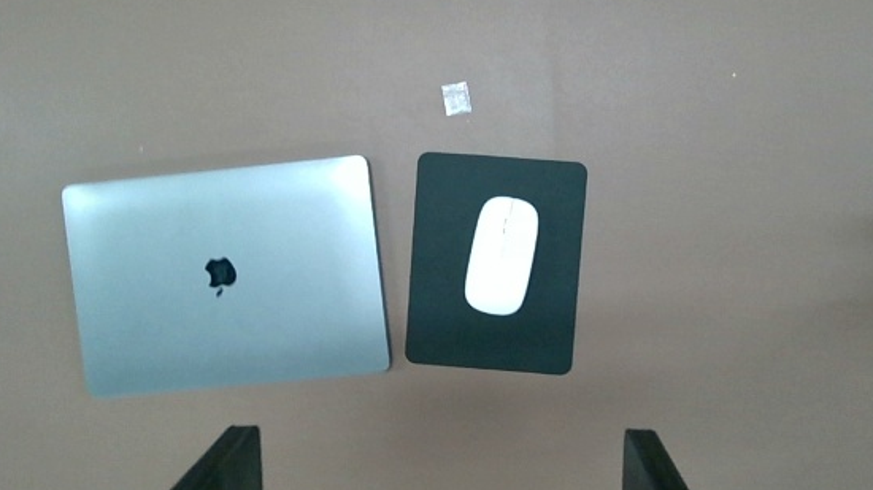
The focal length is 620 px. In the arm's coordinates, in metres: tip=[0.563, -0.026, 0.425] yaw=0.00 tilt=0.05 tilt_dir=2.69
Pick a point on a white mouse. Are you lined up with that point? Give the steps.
White mouse: pixel (503, 243)
Where the gripper would land: (491, 245)
Gap right in the picture ≈ 0.012 m
Gap up in the picture ≈ 0.002 m
Picture right, in the arm's axes = (cos(yaw), sin(yaw)) = (cos(0.00), sin(0.00)) = (1.000, 0.000)
Picture up, in the arm's axes = (-sin(yaw), cos(yaw)) = (0.000, 1.000)
Move = gap right × picture right + gap up × picture up = 0.012 × (1.000, 0.000) + 0.002 × (0.000, 1.000) = (0.012, 0.002) m
New position = tip + move = (0.563, -0.026) + (0.012, 0.002) = (0.575, -0.024) m
Distance to move = √(0.012² + 0.002²) = 0.012 m
Lined up (within 0.02 m)? 0.012 < 0.02, so yes
